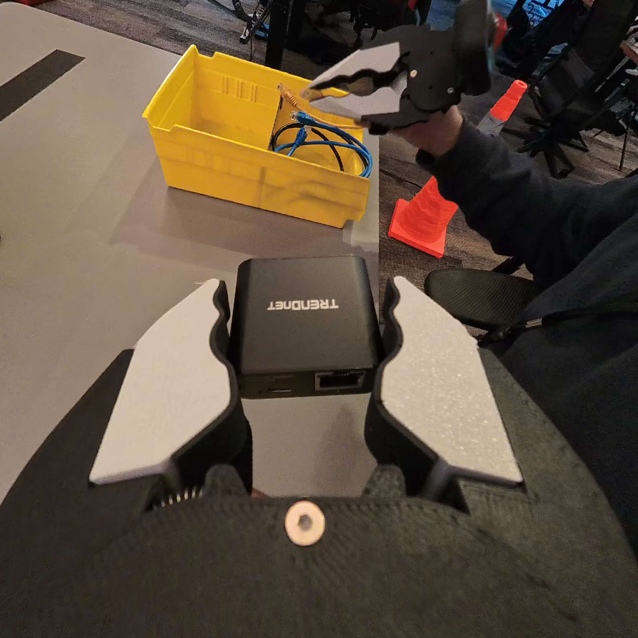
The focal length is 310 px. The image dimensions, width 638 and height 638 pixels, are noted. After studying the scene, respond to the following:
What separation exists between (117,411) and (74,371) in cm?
29.7

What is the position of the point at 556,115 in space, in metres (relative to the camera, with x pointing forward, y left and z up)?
(2.045, -1.532, 1.328)

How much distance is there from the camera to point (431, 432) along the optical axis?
68 millimetres

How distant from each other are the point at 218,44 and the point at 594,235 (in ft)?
8.762

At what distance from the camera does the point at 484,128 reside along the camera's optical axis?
1.230 m

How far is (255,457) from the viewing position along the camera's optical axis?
30.6 centimetres

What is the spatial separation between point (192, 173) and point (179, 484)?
43.6 cm

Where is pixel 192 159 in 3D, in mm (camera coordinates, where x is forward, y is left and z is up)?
(387, 163, 206)

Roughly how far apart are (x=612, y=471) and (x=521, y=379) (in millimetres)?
92

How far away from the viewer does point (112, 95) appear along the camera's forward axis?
49.7 centimetres

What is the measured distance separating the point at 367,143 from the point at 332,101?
323 mm

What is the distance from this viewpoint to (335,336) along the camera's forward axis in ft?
0.343

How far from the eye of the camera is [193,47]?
44.1 cm

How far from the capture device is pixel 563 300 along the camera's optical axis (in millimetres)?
322

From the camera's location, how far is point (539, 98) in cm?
218.8

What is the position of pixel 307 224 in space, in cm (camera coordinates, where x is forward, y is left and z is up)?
(47.4, 1.9, 14.7)

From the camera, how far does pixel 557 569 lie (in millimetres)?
51

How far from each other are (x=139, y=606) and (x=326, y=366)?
67mm
